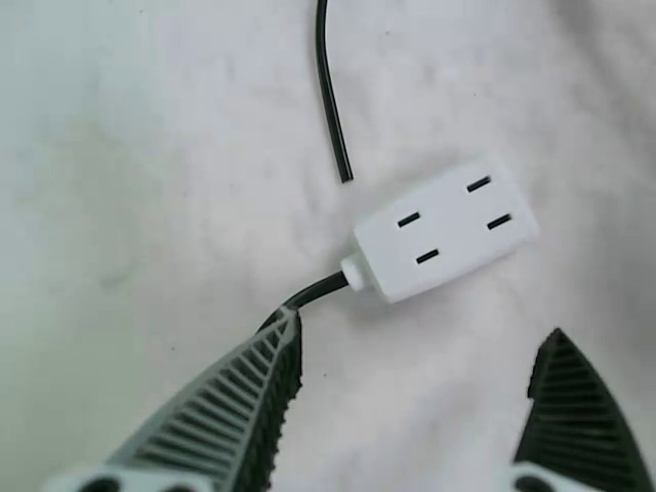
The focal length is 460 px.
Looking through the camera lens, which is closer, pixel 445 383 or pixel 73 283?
pixel 445 383

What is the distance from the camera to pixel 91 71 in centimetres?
17.4

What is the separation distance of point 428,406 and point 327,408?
0.033m

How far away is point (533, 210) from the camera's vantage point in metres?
0.142

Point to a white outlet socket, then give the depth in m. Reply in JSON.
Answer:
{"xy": [441, 231], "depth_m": 0.128}

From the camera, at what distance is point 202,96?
0.165 metres

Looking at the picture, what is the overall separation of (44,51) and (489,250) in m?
0.179

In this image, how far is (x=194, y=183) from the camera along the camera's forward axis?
164 mm

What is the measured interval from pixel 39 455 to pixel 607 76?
0.762ft

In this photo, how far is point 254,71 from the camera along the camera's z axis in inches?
6.37

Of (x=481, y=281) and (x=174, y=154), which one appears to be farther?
(x=174, y=154)

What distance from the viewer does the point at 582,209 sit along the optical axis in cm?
13.9

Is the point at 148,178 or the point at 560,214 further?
the point at 148,178

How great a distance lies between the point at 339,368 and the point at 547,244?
75 mm

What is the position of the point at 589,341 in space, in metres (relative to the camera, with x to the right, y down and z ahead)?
(0.078, 0.028, 0.138)

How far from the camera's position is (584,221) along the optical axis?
0.456 ft

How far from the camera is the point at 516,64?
0.145 metres

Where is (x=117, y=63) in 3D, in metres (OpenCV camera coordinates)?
(-0.078, -0.069, 0.172)
